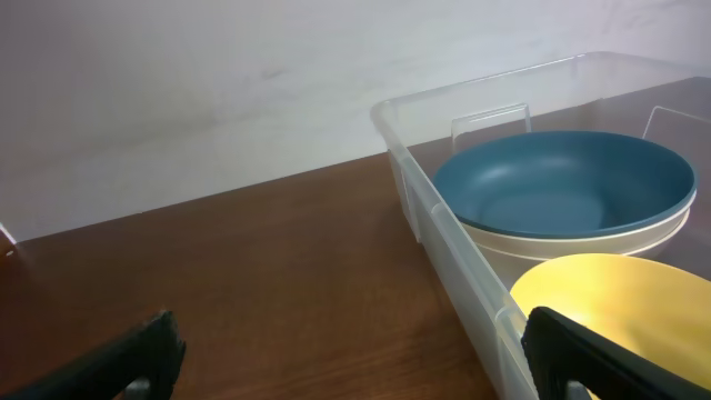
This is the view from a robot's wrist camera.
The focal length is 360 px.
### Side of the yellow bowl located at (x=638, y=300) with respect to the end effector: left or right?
right

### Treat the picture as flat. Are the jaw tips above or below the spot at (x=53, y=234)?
below

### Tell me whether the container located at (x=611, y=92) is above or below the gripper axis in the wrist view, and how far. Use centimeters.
up by 0.6

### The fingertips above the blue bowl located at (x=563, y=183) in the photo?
no

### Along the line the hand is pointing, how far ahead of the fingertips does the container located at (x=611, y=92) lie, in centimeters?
34.2

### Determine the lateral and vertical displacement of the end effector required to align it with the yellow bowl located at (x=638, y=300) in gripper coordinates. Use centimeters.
right by 18.4, then down by 8.8

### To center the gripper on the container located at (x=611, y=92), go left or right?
right

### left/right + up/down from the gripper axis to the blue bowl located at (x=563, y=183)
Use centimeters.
right by 22.0, then down by 7.9

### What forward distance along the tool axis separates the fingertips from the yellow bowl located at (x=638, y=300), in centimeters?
11.0

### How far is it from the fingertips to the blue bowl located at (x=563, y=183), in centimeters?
36.6

